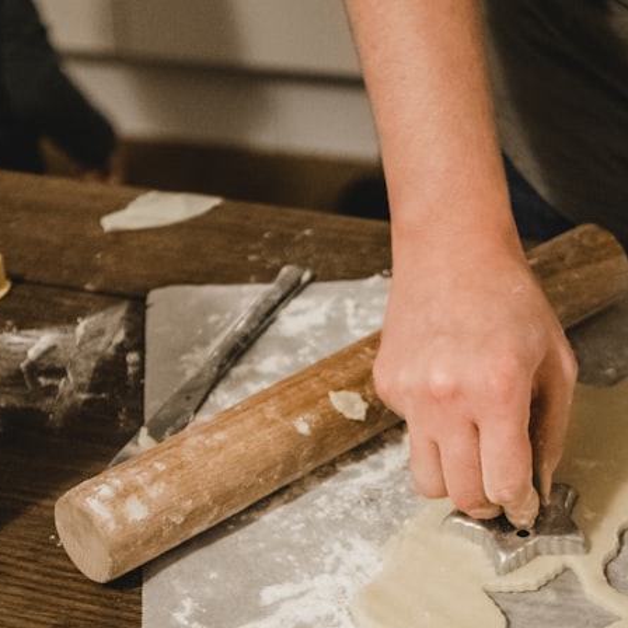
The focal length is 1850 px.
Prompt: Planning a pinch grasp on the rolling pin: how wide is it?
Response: From the image, the width of the rolling pin is estimated at 0.040 m.

